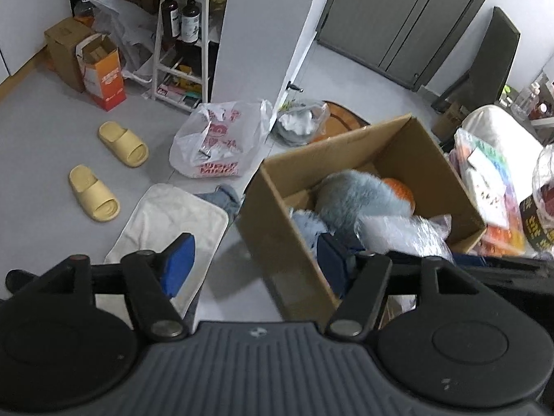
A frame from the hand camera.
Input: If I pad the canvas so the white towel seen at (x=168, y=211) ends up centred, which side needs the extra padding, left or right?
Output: left
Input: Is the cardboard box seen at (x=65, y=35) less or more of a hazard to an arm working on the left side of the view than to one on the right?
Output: more
